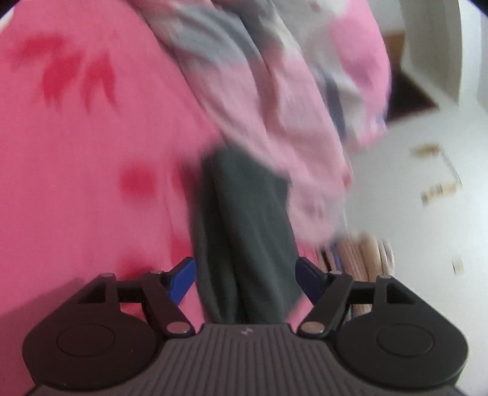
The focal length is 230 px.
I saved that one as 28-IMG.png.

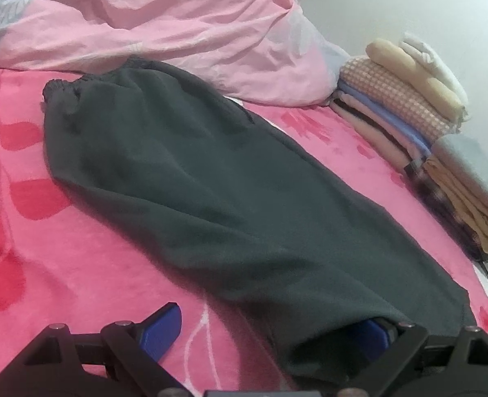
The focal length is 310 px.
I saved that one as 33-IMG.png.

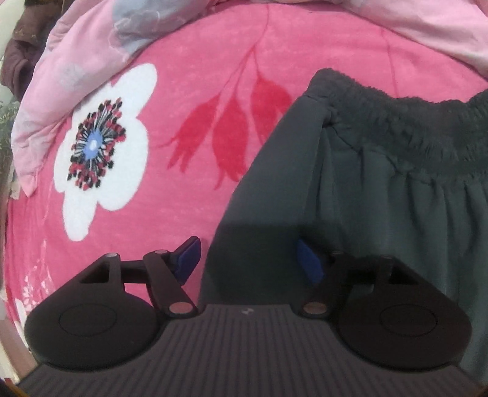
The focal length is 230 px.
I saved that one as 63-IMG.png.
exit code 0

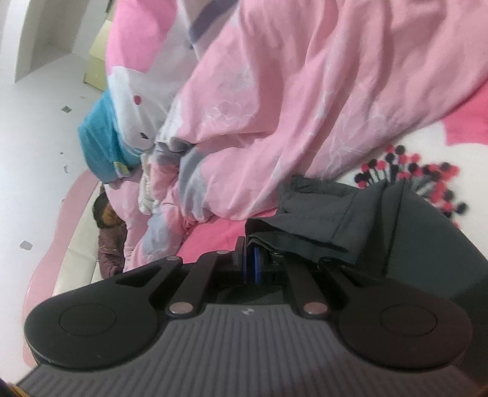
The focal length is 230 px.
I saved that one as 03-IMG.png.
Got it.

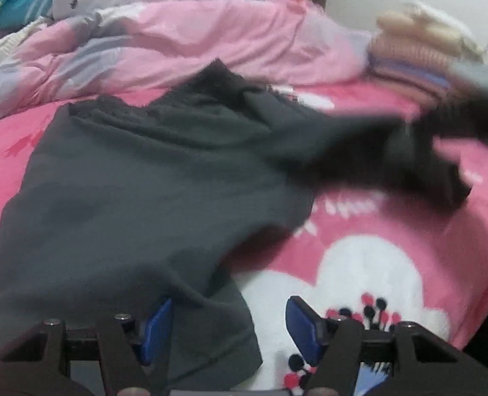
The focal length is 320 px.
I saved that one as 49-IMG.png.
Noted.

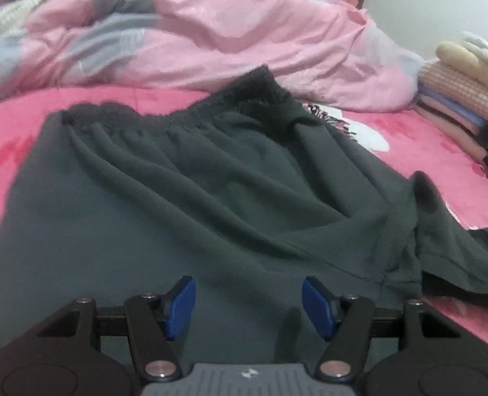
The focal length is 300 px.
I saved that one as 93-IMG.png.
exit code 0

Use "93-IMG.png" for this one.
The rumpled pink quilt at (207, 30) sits 44.4 cm from the camera.
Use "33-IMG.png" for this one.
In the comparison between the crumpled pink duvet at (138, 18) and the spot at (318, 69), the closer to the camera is the crumpled pink duvet at (138, 18).
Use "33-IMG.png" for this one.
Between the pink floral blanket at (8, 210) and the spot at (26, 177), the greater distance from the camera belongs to the spot at (26, 177).
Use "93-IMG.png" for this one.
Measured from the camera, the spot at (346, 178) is 27.3 cm away.
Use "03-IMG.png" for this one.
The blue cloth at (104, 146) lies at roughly 55.9 cm from the camera.
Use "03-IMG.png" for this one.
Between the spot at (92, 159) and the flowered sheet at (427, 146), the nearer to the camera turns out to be the flowered sheet at (427, 146).
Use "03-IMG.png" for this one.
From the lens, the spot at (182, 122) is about 35.6 cm away.
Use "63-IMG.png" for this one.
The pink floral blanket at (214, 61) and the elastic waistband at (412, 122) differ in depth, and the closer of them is the elastic waistband.
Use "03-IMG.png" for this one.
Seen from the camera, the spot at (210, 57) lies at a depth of 28.5 cm.
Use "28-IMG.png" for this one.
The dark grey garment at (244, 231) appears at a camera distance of 24.1 cm.
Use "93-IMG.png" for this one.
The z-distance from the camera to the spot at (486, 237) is 24.9 cm.
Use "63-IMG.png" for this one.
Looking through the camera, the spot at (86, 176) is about 23.9 cm away.
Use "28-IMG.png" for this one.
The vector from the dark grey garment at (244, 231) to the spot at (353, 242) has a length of 55.9 cm.
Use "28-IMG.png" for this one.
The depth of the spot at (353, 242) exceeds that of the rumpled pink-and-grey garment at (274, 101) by 30.4 cm.
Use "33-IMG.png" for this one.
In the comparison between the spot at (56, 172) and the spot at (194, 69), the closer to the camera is the spot at (56, 172).
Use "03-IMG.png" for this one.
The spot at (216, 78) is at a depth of 28.9 cm.
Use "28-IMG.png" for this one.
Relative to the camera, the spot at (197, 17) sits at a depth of 24.1 cm.
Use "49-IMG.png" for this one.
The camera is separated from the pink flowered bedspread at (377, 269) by 23.7 cm.
